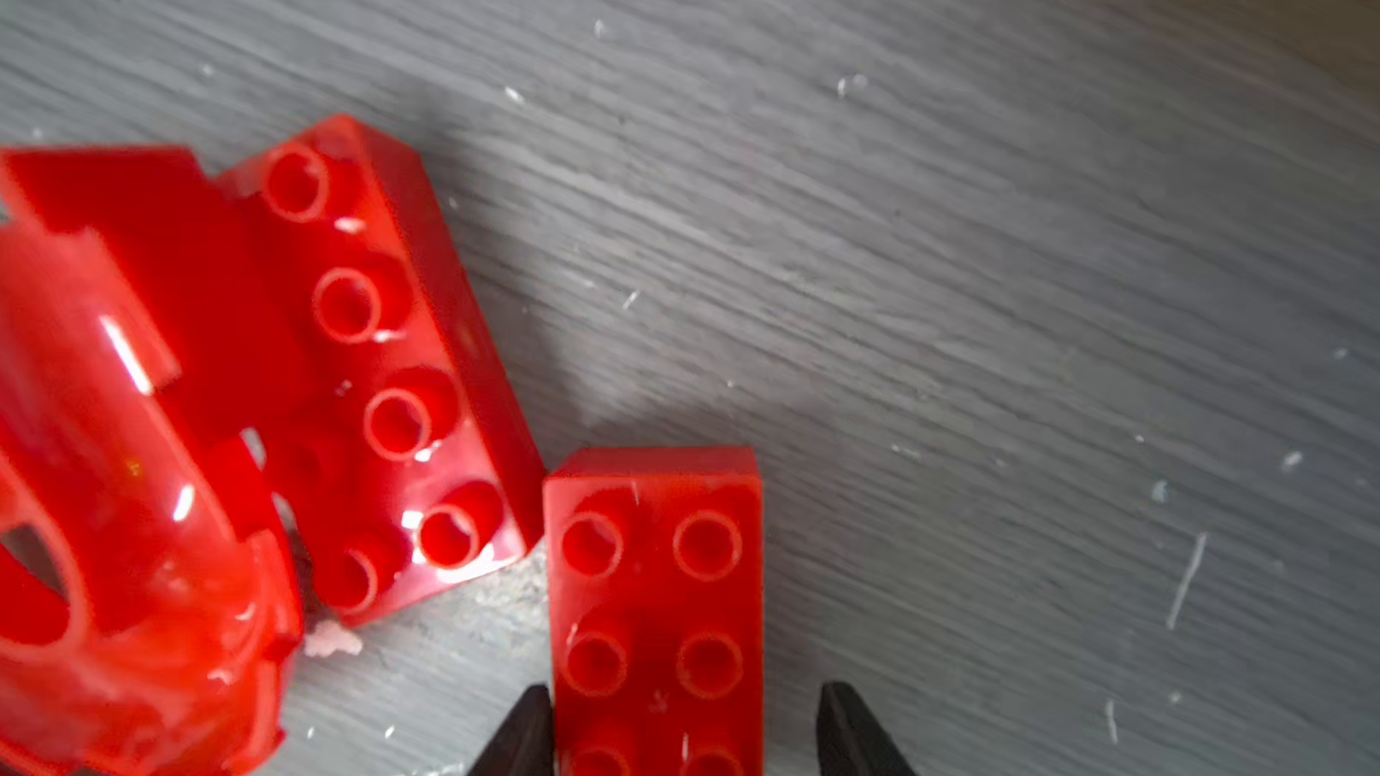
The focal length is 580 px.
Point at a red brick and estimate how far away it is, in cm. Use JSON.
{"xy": [663, 622], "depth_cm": 8.0}
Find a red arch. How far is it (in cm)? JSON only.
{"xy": [126, 490], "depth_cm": 7.3}
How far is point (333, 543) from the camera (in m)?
0.08
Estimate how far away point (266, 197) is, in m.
0.07
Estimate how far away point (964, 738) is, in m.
0.10
